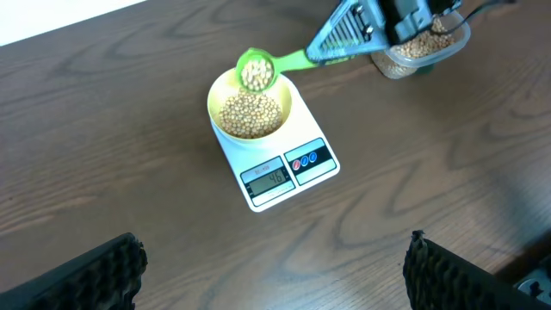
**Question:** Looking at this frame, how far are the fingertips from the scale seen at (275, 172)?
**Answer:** 32.4cm

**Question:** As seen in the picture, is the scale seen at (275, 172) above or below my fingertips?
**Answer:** above

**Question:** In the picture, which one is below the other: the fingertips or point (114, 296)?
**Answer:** point (114, 296)

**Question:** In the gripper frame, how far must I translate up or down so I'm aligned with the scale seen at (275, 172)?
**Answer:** 13.5cm down

